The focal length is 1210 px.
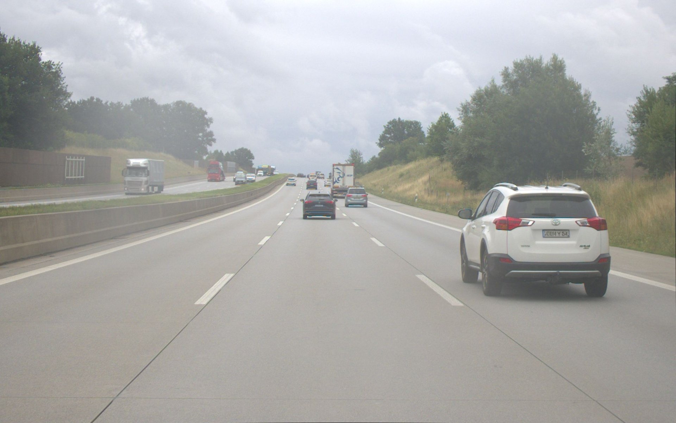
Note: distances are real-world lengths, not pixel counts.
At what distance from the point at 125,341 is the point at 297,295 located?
597 centimetres

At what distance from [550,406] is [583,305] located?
843cm

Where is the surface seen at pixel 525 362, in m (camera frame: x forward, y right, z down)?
(11.08, 1.74, 1.42)

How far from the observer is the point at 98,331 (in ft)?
43.1

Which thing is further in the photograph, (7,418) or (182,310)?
(182,310)

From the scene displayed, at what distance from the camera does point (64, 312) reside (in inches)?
594

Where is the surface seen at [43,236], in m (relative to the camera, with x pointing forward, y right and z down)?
(28.06, -6.80, 0.67)

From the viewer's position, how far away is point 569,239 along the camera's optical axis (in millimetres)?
15700

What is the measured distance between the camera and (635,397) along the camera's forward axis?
925 cm

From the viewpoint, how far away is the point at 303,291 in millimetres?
18462

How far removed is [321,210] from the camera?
60.9m

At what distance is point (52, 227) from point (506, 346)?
19107 millimetres

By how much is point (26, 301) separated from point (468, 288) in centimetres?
691

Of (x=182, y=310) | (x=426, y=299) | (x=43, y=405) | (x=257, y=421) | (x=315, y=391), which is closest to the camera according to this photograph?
(x=257, y=421)

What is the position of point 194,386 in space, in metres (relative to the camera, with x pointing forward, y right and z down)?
(9.55, -1.12, 1.41)

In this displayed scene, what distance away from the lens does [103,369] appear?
10.4 m

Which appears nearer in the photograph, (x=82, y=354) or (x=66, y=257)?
(x=82, y=354)

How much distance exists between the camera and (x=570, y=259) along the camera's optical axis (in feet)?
51.4

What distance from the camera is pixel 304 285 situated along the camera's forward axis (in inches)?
770

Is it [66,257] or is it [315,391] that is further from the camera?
[66,257]

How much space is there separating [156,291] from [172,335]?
18.2 feet

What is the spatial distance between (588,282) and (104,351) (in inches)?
271

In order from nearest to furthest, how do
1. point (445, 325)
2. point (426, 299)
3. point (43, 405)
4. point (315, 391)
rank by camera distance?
point (43, 405) < point (315, 391) < point (445, 325) < point (426, 299)
